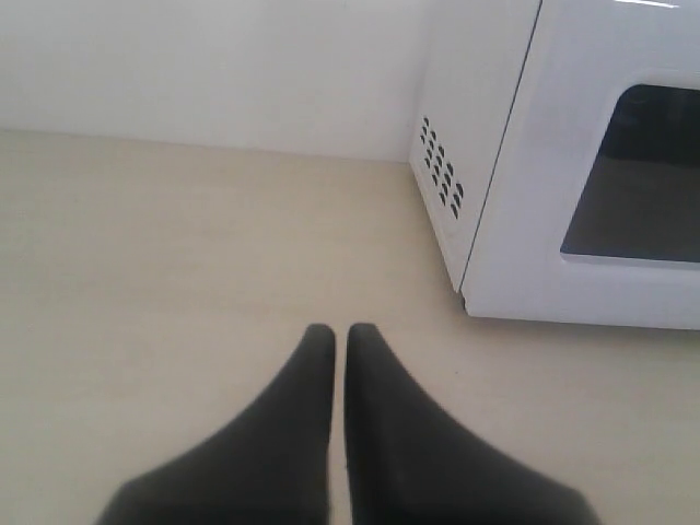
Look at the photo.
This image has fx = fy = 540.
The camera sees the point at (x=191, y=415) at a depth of 34 cm.
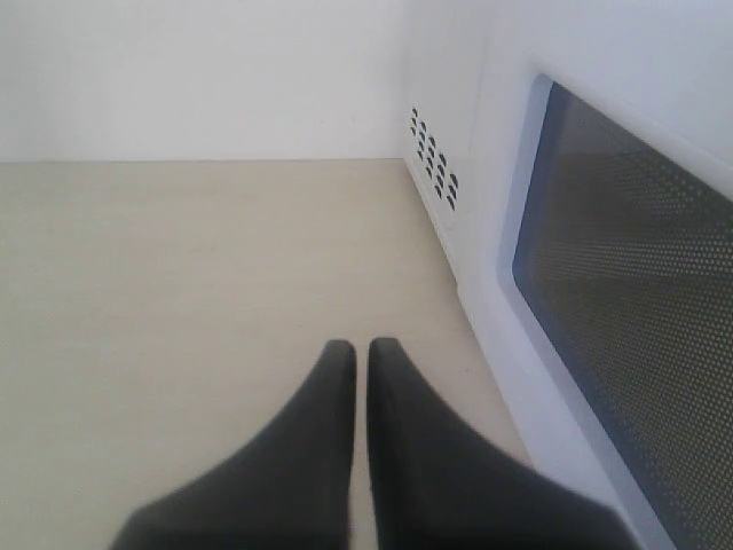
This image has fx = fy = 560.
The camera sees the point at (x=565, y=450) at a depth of 27 cm.
